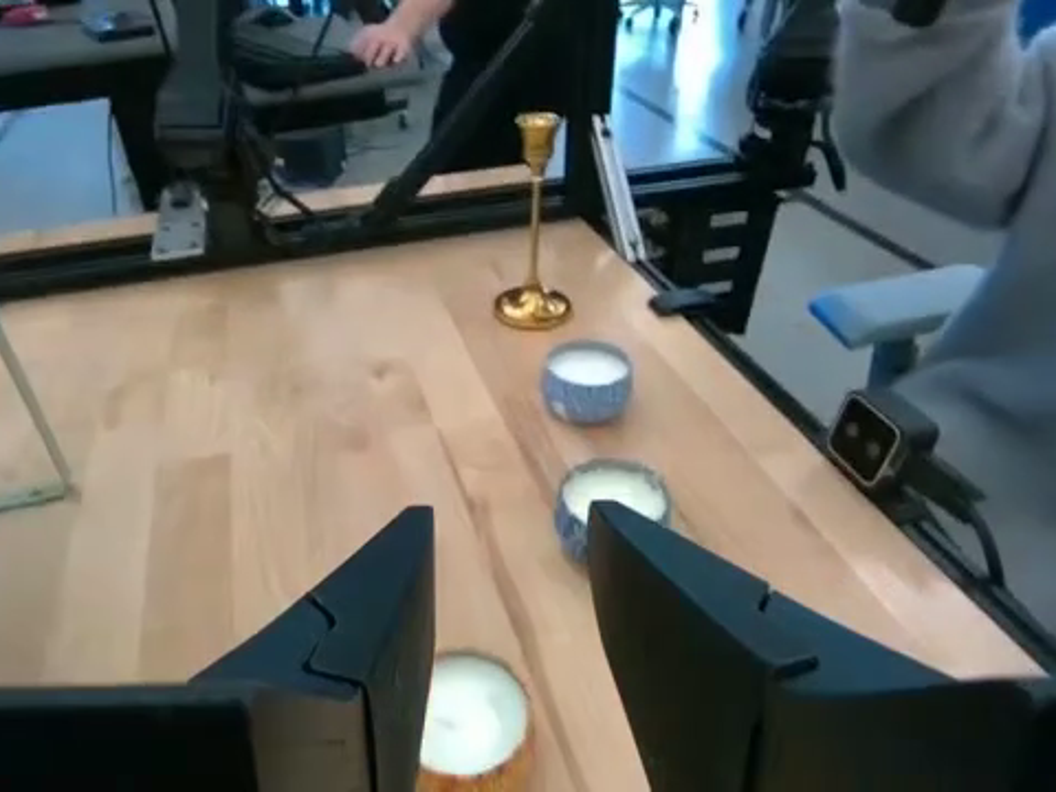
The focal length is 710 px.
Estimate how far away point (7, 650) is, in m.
0.36
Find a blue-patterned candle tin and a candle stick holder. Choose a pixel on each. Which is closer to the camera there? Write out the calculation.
Blue-patterned candle tin: pixel (588, 372), depth ≈ 48.1 cm
Candle stick holder: pixel (533, 306), depth ≈ 59.9 cm
Comparison: 48.1 < 59.9
Closer: blue-patterned candle tin
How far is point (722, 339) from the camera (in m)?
0.56
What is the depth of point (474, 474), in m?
0.45
